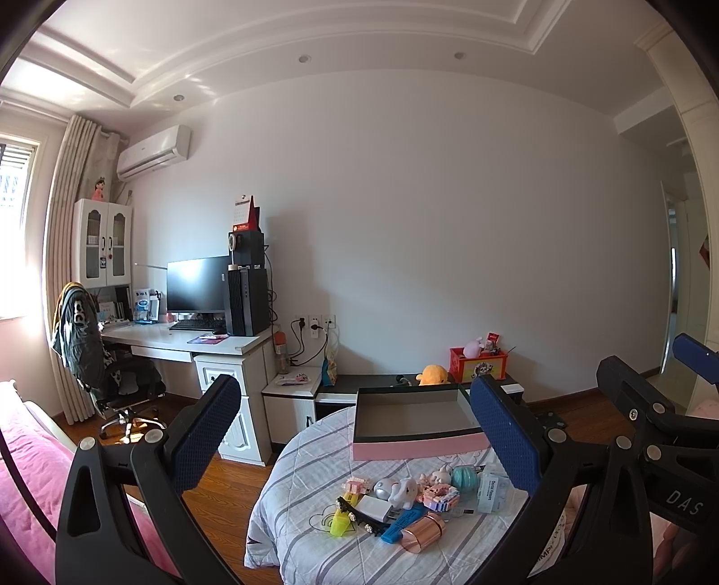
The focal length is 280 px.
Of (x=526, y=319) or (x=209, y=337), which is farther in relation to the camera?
(x=526, y=319)

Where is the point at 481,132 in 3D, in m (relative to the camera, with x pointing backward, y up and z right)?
(-1.562, 1.162, 0.909)

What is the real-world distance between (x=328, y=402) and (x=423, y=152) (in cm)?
164.4

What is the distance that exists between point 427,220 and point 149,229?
86.10 inches

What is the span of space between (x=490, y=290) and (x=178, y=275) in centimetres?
209.8

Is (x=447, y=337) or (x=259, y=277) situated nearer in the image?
(x=259, y=277)

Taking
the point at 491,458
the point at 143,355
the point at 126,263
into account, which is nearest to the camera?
the point at 491,458

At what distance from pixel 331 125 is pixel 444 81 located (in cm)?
95.1

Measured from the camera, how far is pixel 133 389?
126.8 centimetres

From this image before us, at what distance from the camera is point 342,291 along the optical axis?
1.72m

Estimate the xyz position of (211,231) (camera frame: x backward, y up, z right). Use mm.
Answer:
(-1767, 462, -1018)

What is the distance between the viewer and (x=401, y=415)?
2.125 ft

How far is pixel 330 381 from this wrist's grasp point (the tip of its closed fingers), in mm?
1517

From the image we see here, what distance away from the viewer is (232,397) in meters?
0.10

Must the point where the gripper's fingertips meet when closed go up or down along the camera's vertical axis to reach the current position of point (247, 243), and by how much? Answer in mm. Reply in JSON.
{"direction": "up", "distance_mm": 330}

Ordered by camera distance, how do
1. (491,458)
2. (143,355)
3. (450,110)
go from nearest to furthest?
(491,458) < (143,355) < (450,110)

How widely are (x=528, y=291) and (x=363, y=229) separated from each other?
120.3cm

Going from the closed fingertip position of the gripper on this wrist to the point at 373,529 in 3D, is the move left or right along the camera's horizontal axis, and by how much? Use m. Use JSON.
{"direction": "right", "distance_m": 0.030}

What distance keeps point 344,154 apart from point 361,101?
467 millimetres

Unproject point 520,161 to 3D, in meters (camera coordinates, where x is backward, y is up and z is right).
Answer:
(-1.553, 0.964, 1.205)

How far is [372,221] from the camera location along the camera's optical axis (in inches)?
65.99

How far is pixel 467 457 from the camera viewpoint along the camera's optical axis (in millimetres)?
451

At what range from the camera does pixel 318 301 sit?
68.38 inches

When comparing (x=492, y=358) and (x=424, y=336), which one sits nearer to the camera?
(x=492, y=358)

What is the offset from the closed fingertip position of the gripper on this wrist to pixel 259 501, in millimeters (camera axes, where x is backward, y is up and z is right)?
(-243, -332, -166)

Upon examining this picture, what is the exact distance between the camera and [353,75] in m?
1.59

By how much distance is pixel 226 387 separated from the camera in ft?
0.32
